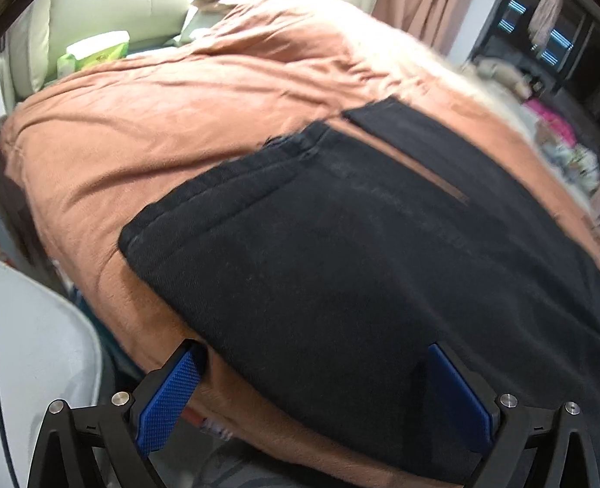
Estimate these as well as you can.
Q: Estimate, in the real 3D scene, the distance from the spot at pixel <460, 204> to the spot at pixel <467, 434>.
A: Approximately 223 mm
Q: Less than 300 mm from the camera: is that where the spot at pixel <486, 137> is? Reply YES or NO.
A: NO
Q: More than 210 mm between the camera and the spot at pixel <97, 217>? Reply YES or NO.
A: NO
Q: Can you estimate how far the spot at pixel <251, 339> is from the spot at pixel <486, 137>?
A: Approximately 664 mm
Q: I'm trying to figure out how much farther back the spot at pixel <131, 137> is than the spot at pixel <251, 339>. Any idea?
A: Approximately 81 mm
Q: depth of the spot at pixel <460, 204>
A: Approximately 226 mm
